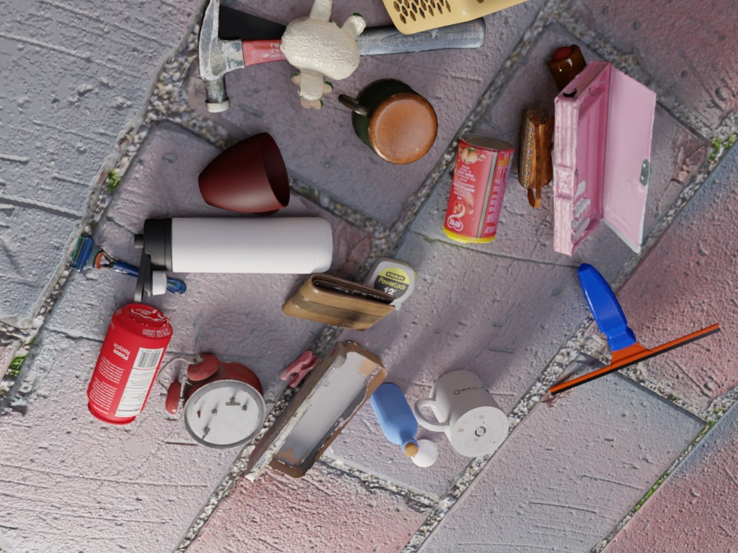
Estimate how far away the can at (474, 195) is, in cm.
94.7
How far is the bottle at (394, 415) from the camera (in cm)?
104.0
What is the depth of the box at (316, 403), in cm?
103.2
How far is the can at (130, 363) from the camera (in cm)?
95.0
